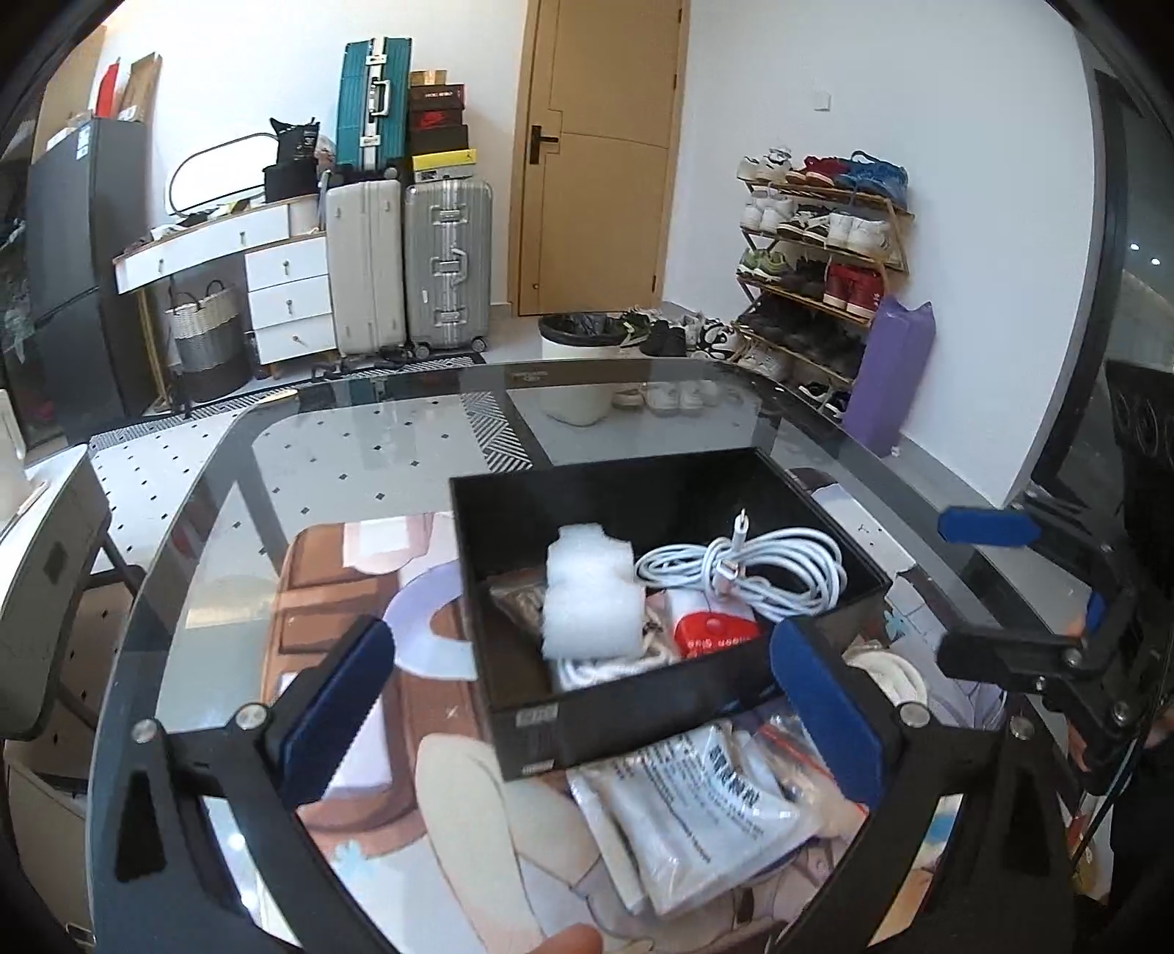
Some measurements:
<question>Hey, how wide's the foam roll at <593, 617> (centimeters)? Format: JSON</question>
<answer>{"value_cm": 3.6}</answer>
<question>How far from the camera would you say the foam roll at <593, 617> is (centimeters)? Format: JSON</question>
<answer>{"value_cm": 15.6}</answer>
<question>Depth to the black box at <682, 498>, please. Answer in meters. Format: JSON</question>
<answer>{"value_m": 0.256}</answer>
